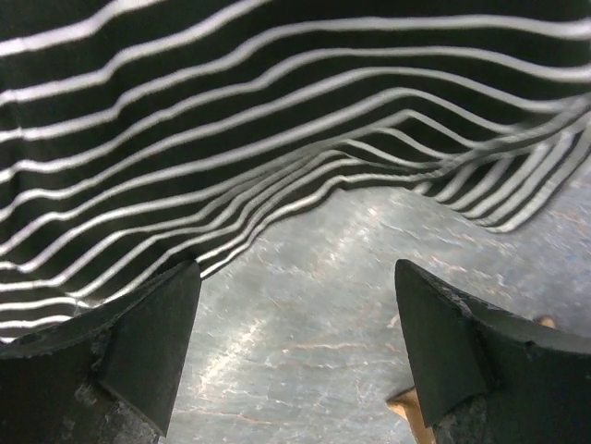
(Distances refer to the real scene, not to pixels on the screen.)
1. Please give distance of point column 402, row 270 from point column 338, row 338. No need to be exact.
11 centimeters
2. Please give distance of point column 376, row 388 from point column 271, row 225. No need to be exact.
18 centimeters
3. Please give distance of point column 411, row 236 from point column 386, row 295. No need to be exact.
4 centimeters
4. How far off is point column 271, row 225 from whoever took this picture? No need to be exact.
17 centimeters
